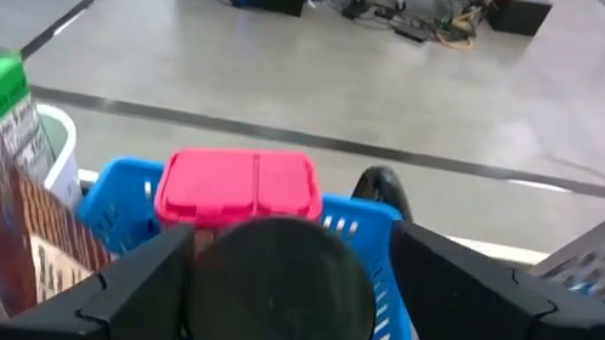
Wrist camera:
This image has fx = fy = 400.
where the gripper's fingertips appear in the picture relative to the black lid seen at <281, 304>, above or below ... above
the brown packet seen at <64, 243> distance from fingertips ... 7.5 cm
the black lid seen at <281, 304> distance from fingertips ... 2.4 cm
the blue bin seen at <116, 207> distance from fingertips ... 13.1 cm
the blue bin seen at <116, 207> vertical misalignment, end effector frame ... down: 3.3 cm
